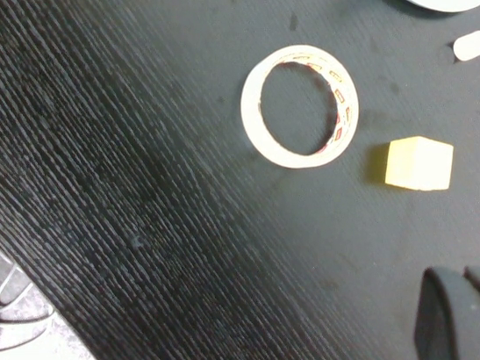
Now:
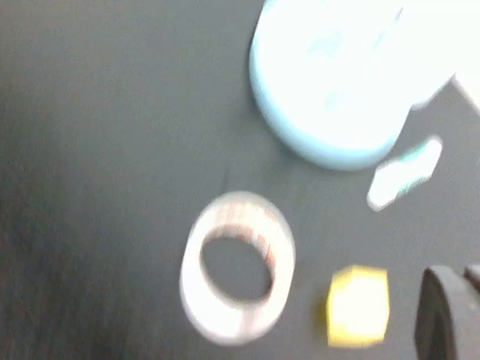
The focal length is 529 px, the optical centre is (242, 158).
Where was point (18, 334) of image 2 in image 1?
[69, 154]
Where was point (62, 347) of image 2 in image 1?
[113, 172]
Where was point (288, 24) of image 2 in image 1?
out of view
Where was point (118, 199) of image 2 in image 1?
[178, 22]
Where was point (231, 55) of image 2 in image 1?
out of view
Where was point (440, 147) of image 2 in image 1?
out of view
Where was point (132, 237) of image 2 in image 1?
[190, 67]
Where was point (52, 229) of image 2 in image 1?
[105, 46]
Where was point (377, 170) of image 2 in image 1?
[470, 23]
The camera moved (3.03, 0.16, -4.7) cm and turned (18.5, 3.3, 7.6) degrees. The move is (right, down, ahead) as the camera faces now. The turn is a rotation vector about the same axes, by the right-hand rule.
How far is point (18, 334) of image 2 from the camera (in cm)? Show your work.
In image 1: (69, 154)
Lens distortion: small
With the camera's turn undone = (69, 154) rotated by (-18.5, -3.3, -7.6) degrees = (36, 360)
Parallax in y = 360 − 334 = 26 px
Pixels from centre = 360 − 158 = 202 px
Depth = (focal length × move down − pixels from centre × move ahead) ÷ parallax = (529 × 0.16 − 202 × (-4.7)) ÷ 26 = (84.64 − (-949.4)) ÷ 26 = 1034.04 ÷ 26 = 39.8 cm
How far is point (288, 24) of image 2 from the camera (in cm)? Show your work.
In image 1: out of view, so can't triangulate
Estimated depth ≈ 61.4 cm
